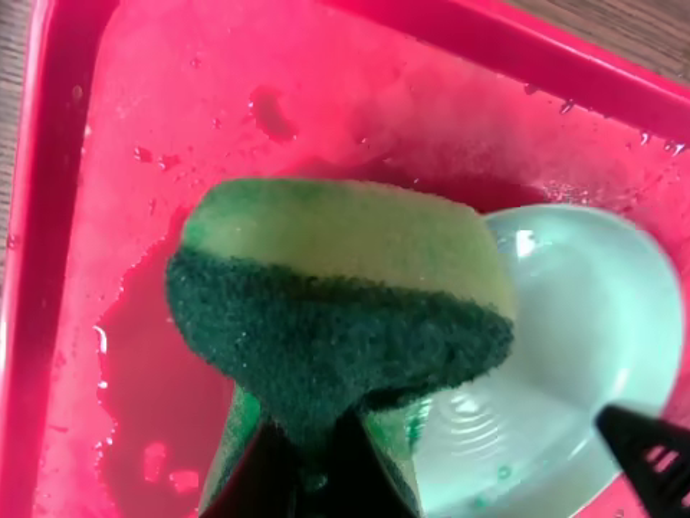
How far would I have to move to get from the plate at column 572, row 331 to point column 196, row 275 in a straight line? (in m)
About 0.190 meters.

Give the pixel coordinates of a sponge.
column 335, row 311

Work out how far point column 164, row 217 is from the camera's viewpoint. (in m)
About 0.150 meters.

